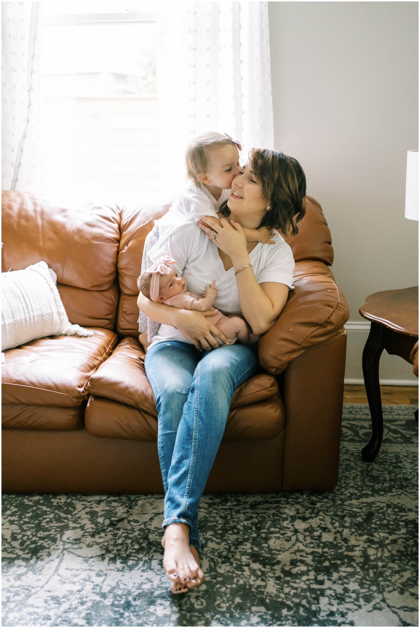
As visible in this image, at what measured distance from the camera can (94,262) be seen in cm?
215

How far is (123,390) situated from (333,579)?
813 mm

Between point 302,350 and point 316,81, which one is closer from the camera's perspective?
point 302,350

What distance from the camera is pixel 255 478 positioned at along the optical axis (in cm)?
169

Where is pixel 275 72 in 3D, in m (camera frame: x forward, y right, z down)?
(2.41, 0.32, -1.18)

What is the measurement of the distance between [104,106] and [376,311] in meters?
1.83

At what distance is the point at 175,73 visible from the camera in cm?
235

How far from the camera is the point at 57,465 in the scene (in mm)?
1679

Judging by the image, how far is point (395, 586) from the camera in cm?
132

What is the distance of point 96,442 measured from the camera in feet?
5.44

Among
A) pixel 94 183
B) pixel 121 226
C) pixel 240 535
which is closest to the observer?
pixel 240 535

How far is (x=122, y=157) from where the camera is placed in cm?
271

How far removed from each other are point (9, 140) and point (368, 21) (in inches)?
71.6

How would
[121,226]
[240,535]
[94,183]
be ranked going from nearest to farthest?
[240,535]
[121,226]
[94,183]

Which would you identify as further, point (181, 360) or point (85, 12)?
point (85, 12)

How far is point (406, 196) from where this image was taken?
1898mm

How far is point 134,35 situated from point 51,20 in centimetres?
42

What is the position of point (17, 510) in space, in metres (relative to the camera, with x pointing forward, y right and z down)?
(1.63, -0.63, 0.65)

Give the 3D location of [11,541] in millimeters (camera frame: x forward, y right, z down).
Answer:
(1499, -600, 688)

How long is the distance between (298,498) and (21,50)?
237cm

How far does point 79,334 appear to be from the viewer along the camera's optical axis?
206 cm

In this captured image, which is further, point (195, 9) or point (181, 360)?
point (195, 9)

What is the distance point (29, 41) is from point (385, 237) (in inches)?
79.0
